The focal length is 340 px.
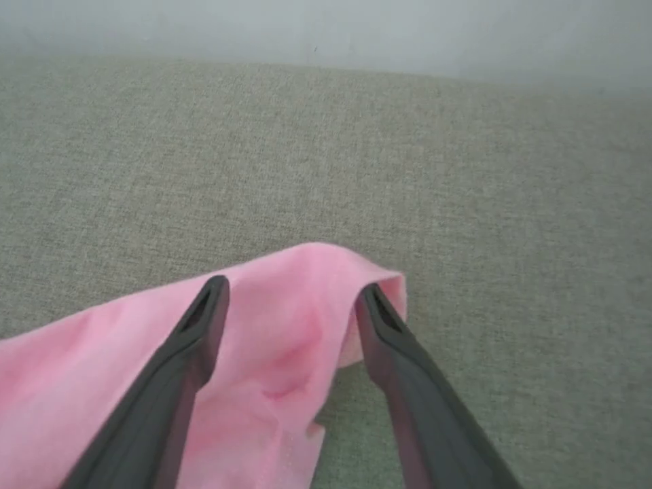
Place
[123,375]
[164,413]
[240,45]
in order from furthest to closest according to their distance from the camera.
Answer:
1. [240,45]
2. [123,375]
3. [164,413]

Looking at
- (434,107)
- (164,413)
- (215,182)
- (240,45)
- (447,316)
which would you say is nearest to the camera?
(164,413)

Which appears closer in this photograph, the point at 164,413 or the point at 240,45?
the point at 164,413

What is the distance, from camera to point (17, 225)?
15.3 cm

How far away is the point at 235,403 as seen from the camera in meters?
0.12

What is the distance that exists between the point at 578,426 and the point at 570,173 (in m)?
0.13

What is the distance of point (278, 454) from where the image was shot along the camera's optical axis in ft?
0.38

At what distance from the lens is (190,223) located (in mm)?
160

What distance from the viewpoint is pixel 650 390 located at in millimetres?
144

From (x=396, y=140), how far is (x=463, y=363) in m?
0.12

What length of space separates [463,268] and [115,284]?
159mm

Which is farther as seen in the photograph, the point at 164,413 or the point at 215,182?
the point at 215,182

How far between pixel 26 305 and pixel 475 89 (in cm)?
27.4

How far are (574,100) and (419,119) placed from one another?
0.10 m

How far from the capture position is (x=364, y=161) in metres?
0.19

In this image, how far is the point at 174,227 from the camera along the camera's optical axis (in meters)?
0.16

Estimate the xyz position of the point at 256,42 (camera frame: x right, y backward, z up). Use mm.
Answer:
(-68, -321, 199)

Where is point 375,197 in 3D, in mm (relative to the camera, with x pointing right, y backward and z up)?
(25, -175, 24)

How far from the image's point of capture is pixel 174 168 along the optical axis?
175 mm

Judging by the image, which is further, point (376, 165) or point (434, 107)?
point (434, 107)

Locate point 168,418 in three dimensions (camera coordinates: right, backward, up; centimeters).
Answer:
(-3.0, -6.2, -3.4)

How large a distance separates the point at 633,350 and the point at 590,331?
1.9 cm

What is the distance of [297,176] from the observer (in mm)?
178
